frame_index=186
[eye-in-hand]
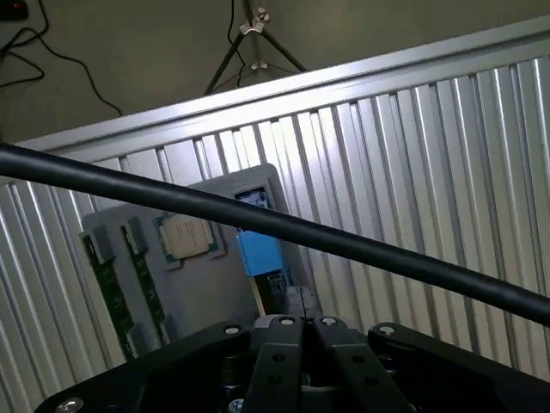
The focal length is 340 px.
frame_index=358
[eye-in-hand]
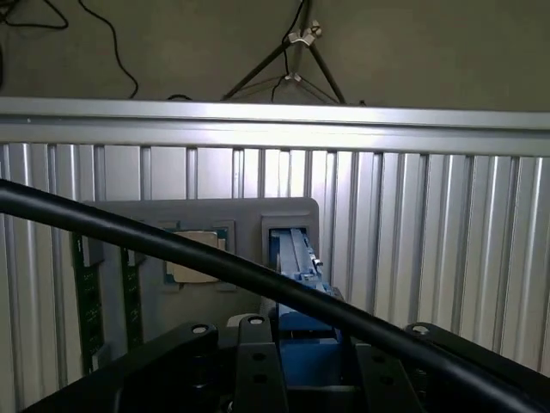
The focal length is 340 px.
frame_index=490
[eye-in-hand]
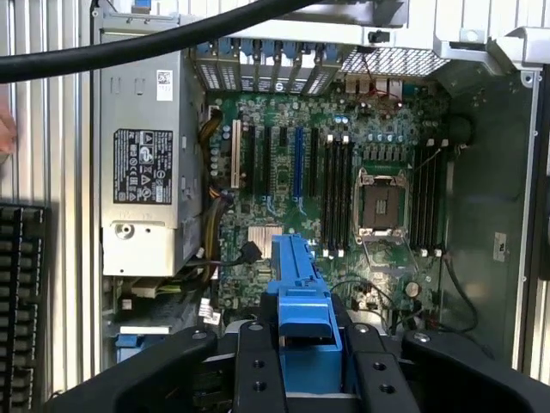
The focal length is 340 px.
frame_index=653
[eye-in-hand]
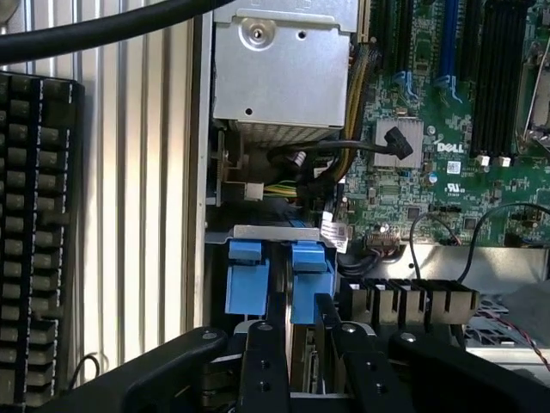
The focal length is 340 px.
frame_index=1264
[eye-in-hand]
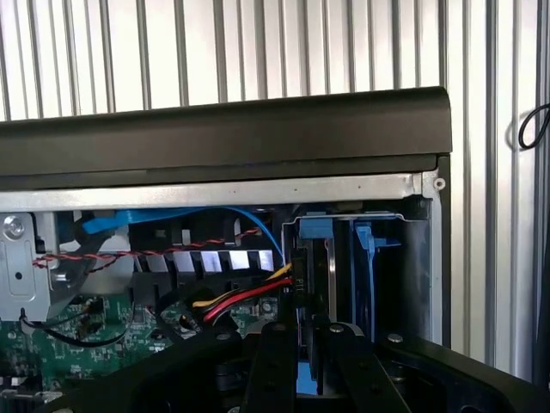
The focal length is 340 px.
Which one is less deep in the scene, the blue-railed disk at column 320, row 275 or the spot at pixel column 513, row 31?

blue-railed disk at column 320, row 275

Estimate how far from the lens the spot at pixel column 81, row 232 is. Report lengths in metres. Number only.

0.200

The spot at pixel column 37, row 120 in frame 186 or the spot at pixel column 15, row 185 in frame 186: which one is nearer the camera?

spot at pixel column 15, row 185 in frame 186

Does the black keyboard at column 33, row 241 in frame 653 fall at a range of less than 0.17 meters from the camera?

Nope.

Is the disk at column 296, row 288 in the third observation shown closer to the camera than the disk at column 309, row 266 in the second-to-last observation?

Yep.

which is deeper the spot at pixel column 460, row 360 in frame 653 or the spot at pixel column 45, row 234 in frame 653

spot at pixel column 45, row 234 in frame 653

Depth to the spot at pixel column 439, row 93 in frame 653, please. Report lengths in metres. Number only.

0.312

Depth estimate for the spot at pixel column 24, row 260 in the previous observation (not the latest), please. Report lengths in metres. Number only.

0.287

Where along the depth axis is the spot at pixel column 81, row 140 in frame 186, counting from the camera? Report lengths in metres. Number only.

0.339

